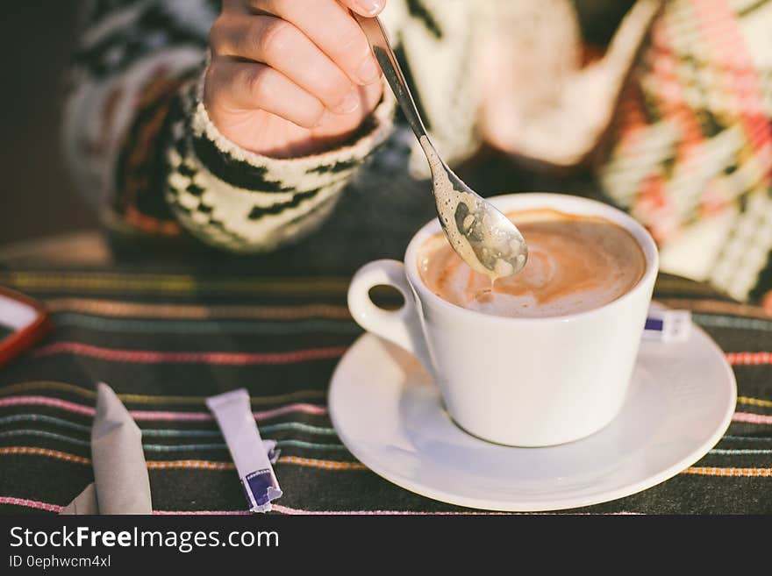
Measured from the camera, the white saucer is 17 inches away.
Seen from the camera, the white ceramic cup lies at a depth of 17 inches.
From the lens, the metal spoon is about 18 inches away.
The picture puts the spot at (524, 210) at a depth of 20 inches.
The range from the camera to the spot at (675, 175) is 26 inches.
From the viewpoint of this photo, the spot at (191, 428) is 19 inches away.
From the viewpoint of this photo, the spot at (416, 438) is 18 inches away.
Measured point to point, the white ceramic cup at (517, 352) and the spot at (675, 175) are 11 inches apart.
